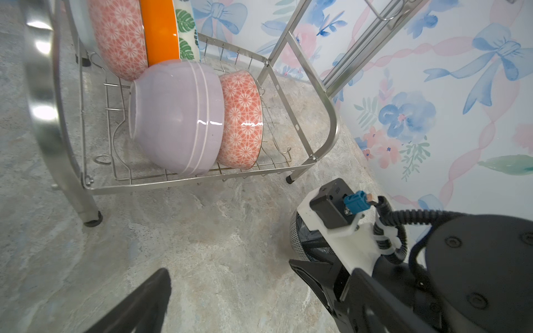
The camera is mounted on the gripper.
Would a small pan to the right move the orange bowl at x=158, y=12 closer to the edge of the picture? Yes
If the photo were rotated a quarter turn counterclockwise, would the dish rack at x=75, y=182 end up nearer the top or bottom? Bottom
